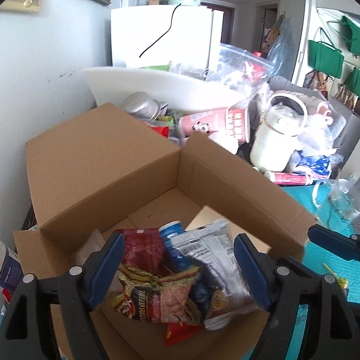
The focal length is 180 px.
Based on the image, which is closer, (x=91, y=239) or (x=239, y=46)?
(x=91, y=239)

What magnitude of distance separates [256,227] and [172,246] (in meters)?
0.123

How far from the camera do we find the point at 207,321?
140 mm

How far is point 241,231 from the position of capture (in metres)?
0.196

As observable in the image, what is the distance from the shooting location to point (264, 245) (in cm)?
18.0

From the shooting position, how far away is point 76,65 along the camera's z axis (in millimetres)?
466

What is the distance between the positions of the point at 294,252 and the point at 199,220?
138 millimetres

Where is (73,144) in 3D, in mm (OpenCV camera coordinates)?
(-182, -61, 261)

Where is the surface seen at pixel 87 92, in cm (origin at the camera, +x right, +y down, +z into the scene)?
(-38.4, -37.2, 60.6)

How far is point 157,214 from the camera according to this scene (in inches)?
11.27

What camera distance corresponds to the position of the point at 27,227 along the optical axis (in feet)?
0.845

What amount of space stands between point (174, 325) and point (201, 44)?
3.112ft

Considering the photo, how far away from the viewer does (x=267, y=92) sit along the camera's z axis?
18.45 inches

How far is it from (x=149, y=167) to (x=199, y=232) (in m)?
0.113

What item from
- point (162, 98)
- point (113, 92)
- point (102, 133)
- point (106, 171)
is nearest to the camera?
point (106, 171)

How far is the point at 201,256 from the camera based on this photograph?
0.165 meters

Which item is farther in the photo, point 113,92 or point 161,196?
point 113,92

